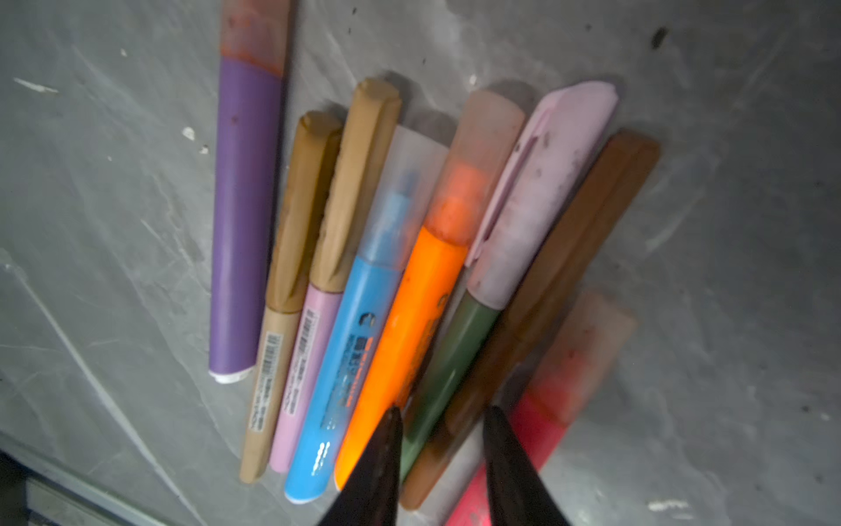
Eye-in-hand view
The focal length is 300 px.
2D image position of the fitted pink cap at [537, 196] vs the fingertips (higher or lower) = Higher
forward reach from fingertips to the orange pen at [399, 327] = 8 millimeters
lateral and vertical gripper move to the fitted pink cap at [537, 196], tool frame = Right by 26 millimeters; up by 66 millimeters
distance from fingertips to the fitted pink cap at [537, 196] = 72 millimeters
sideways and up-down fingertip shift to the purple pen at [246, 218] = Left by 57 millimeters; up by 57 millimeters
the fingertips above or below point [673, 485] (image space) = Above
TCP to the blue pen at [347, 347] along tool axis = 8 millimeters
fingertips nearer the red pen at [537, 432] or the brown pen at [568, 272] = The red pen
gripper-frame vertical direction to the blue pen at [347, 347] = Up
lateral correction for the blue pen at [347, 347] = Left
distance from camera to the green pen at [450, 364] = 91 millimeters
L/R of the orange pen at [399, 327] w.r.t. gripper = Left
